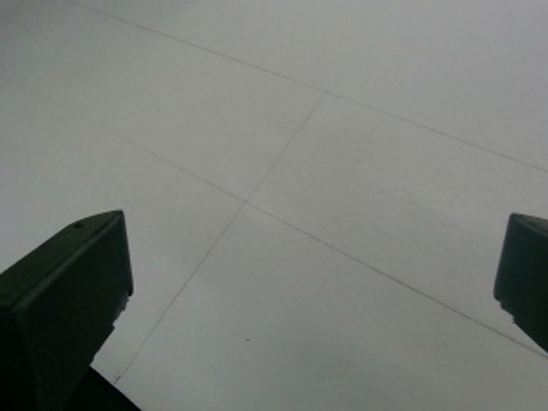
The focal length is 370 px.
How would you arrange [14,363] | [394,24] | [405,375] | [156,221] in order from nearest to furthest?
[14,363], [405,375], [156,221], [394,24]

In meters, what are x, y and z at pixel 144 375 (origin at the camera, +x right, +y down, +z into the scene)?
(-0.060, 0.079, 0.173)

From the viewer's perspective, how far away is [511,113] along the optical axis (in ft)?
0.71

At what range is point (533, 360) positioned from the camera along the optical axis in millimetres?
156

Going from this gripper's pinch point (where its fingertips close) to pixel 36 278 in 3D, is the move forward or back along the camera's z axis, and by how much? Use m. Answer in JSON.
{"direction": "back", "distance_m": 0.047}

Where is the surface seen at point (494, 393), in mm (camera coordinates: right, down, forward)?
(91, 78, 152)

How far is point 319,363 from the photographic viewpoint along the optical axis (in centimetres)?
16.6

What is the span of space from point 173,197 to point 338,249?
0.322ft

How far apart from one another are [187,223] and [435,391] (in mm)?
144

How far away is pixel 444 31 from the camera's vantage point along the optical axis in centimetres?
25.4

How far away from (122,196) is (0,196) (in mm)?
82

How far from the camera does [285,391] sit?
16.3 cm

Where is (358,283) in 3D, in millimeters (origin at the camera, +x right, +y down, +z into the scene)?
(41, 38, 181)

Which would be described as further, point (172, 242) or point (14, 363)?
point (172, 242)

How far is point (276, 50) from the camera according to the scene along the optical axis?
0.869 feet

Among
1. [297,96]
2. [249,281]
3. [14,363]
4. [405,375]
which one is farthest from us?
[297,96]

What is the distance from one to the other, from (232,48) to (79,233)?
0.23m

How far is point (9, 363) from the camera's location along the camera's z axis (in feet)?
0.20

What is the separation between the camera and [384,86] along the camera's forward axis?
23.7 centimetres

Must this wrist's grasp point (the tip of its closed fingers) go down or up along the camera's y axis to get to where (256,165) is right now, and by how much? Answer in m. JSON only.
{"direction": "up", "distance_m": 0.030}

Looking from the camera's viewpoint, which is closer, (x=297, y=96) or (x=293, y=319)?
(x=293, y=319)

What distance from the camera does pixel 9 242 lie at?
0.22 metres

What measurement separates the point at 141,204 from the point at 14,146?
111 mm

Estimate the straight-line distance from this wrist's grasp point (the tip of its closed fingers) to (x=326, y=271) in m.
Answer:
0.08

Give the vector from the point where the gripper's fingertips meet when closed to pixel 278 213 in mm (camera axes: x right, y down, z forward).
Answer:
(-7, -2, 91)

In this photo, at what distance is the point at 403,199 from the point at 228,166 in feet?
0.33

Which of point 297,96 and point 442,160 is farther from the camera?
point 297,96
